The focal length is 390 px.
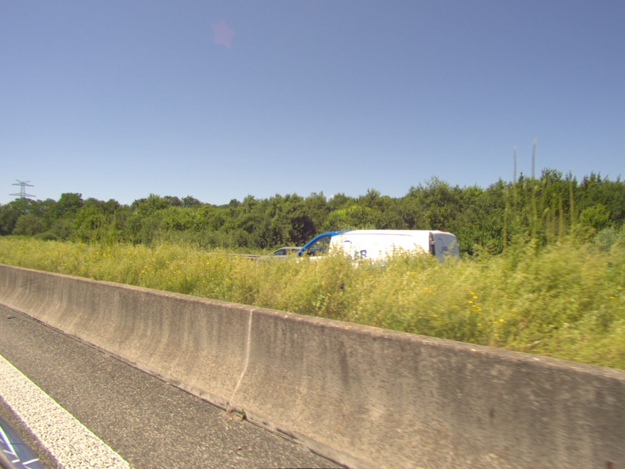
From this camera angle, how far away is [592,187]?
51.4 m

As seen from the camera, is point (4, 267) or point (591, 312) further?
point (4, 267)

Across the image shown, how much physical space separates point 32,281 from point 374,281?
7225 mm

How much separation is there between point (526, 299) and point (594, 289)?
584mm

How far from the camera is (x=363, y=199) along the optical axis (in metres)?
78.1

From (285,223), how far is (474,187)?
1412 inches

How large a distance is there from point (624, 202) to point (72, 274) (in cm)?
5670

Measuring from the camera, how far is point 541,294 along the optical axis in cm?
304

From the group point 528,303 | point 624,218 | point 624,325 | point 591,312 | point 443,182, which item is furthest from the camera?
point 443,182

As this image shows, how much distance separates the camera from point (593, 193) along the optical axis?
157 ft

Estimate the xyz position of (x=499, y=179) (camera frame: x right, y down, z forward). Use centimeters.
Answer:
(2653, -764, 5566)

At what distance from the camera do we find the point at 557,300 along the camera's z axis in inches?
116

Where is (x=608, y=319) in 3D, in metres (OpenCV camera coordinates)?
(1.94, 0.54, 2.58)

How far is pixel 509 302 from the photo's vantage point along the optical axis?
3.09 meters

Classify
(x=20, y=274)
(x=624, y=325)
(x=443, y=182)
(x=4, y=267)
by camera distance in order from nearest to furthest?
(x=624, y=325) < (x=20, y=274) < (x=4, y=267) < (x=443, y=182)

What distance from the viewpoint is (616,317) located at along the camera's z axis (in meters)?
2.59

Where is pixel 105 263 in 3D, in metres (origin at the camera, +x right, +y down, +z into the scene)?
(-3.94, 0.54, 7.40)

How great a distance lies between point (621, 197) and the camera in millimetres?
47037

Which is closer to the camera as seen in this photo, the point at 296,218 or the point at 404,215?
the point at 404,215

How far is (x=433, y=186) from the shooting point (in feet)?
194

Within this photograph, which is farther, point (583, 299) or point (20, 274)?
point (20, 274)

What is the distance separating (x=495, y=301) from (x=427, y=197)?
5916 centimetres

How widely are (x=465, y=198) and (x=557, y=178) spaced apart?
39.7 feet
